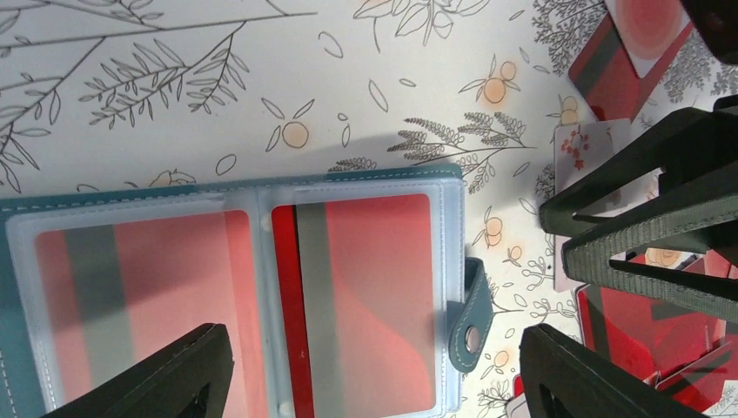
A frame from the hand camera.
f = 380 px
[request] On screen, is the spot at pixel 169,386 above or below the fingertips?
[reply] Below
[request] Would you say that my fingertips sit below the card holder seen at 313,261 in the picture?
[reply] Yes
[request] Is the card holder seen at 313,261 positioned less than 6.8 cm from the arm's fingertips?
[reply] Yes
